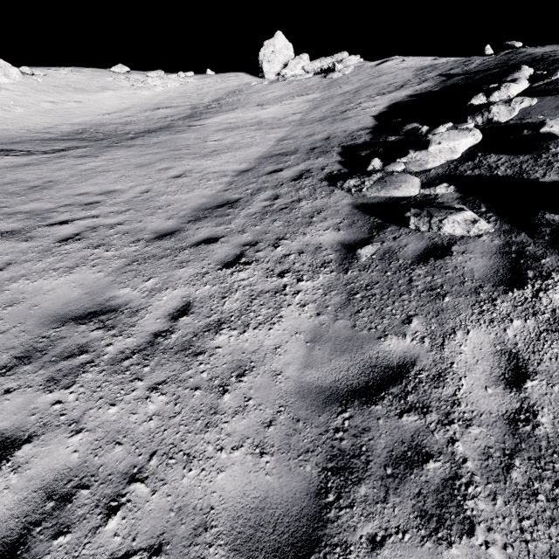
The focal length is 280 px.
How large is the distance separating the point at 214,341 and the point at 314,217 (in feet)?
11.8

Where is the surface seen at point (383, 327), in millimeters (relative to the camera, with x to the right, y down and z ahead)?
(1325, 604, 3547)

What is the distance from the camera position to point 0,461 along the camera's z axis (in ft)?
8.78

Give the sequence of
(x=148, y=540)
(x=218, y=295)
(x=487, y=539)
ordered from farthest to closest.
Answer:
(x=218, y=295), (x=148, y=540), (x=487, y=539)

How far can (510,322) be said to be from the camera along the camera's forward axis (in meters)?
3.21

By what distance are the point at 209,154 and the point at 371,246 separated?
877 centimetres

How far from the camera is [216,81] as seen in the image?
85.4ft

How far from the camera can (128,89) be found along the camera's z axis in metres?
24.6

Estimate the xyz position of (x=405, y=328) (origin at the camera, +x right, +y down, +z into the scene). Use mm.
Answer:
(1556, 608, 3445)

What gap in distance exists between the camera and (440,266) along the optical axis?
4.11m

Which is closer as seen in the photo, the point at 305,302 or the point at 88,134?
the point at 305,302

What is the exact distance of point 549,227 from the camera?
13.4 ft

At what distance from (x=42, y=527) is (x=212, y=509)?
4.52ft

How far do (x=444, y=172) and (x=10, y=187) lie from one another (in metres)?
13.0

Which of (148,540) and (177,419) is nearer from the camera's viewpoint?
(148,540)

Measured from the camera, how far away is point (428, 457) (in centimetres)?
249

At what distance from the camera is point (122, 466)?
2605 millimetres

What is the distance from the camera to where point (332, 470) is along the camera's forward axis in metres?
2.49

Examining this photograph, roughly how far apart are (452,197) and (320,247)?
2806 millimetres

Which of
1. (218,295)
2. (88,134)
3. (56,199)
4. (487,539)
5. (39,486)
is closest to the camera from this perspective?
(487,539)

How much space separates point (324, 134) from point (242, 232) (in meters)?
7.88

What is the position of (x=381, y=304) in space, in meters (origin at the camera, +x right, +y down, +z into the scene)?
(1.40, 0.34, 3.85)

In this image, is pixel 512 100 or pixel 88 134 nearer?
pixel 512 100
